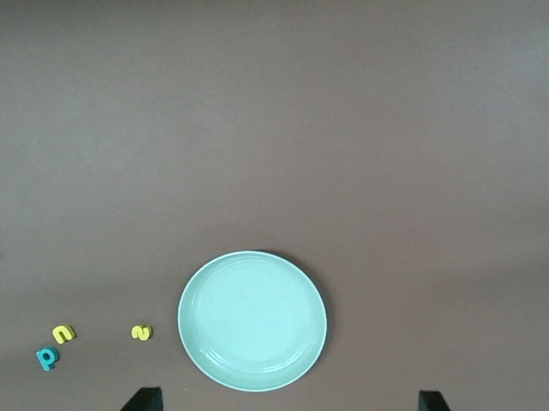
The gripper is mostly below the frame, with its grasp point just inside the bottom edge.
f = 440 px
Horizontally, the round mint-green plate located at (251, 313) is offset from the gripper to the left.
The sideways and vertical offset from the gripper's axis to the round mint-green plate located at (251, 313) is 8.3 cm left and 8.5 cm down.
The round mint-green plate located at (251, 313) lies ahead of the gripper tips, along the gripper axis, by 42.1 cm.
